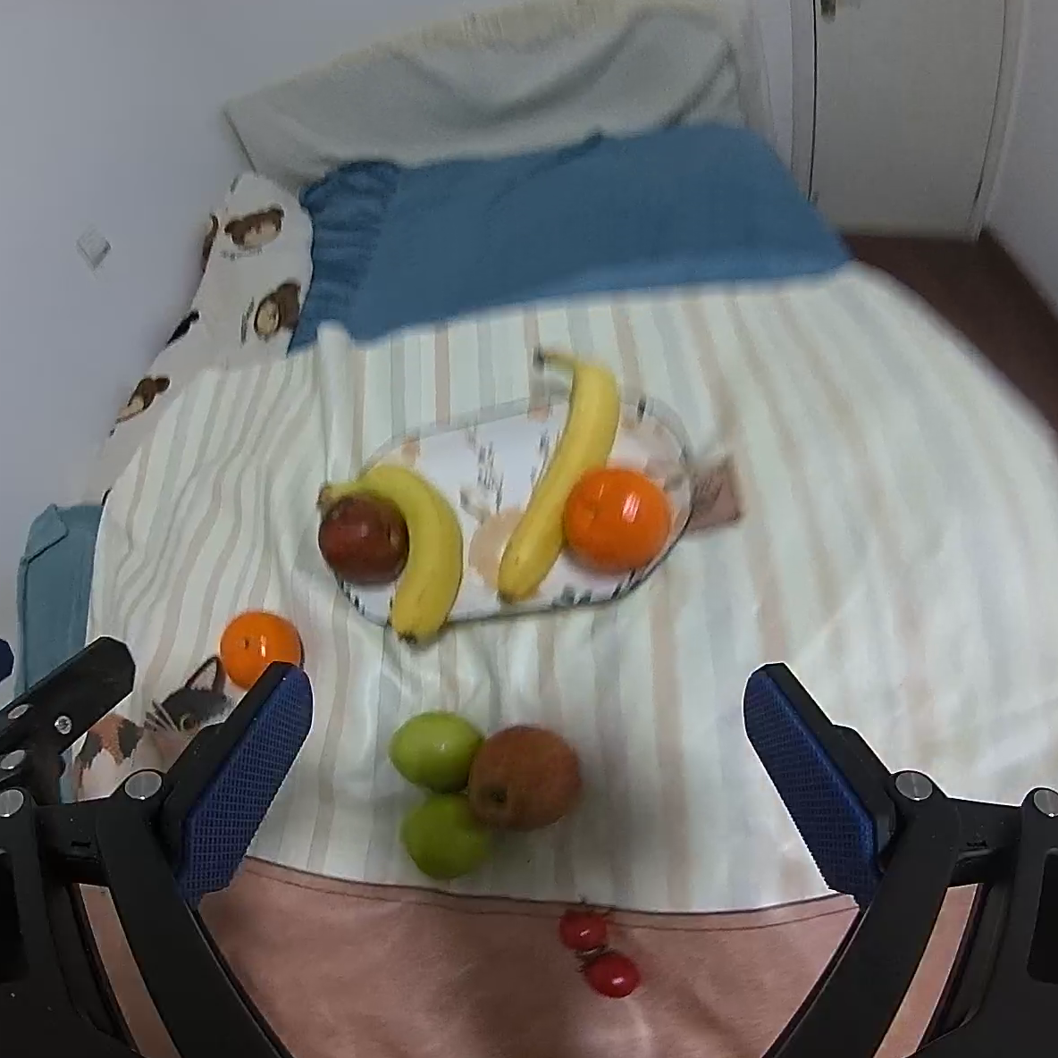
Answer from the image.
foreground pick, the brownish apple at pixel (526,777) vs the oval patterned tray	The brownish apple
the orange real width	0.066 metres
camera depth of the dark red apple at pixel (363,538)	0.368 metres
